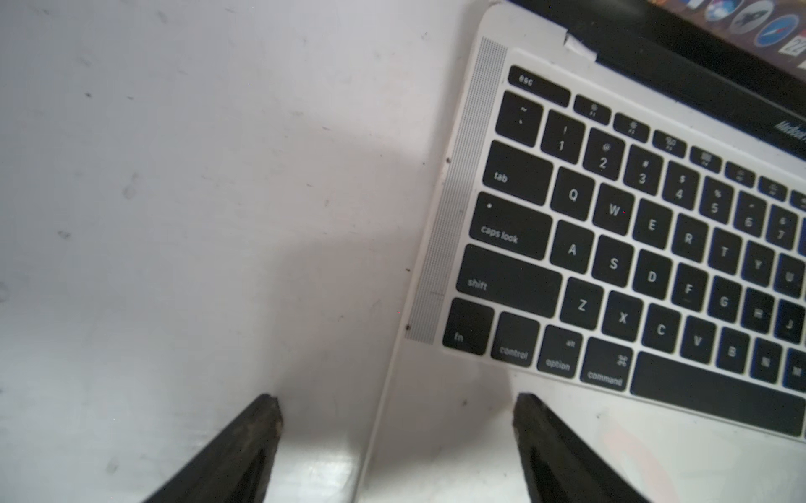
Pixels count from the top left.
Input: How much left-right adjustment before the fingers are lined up with the laptop @ (605,290)?
Output: right 3.3 inches
Input: Along the approach axis only, how far from the fingertips to the laptop @ (605,290)?
Output: 1.2 inches
